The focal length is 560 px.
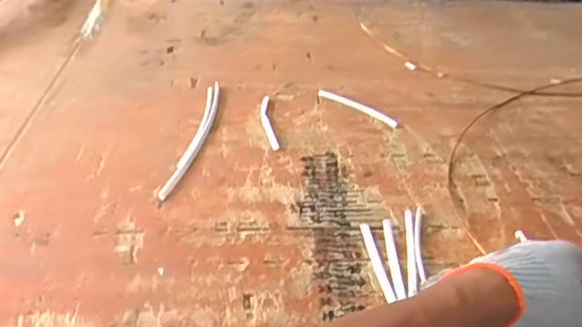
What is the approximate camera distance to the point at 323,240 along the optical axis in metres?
0.722

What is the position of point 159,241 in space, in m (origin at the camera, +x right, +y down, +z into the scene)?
(-0.164, 0.097, 0.707)

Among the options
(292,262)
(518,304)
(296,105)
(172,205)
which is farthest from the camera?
(296,105)

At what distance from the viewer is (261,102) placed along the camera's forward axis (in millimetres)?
997

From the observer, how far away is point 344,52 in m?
1.196

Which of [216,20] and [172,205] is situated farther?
[216,20]

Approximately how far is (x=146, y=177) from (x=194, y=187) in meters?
0.072

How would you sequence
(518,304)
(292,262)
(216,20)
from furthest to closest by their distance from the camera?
(216,20) → (292,262) → (518,304)

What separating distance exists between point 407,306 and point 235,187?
497 millimetres

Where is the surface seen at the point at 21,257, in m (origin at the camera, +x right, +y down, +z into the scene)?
(-0.321, 0.112, 0.678)

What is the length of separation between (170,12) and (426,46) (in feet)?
1.966

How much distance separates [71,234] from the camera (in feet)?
2.332

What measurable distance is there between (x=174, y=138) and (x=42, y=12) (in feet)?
2.136

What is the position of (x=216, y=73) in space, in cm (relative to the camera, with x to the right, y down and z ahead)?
(-14.2, -17.3, 108.2)

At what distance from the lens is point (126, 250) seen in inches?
27.20

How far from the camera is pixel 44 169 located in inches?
32.24

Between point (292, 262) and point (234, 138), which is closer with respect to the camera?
point (292, 262)

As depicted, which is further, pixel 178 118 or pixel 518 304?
pixel 178 118

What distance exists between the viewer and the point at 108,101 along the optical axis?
976mm

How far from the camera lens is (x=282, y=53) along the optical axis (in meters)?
1.160

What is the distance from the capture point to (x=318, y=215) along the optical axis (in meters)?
0.762

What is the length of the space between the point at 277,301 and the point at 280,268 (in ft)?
0.175

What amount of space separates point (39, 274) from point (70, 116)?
0.356 metres
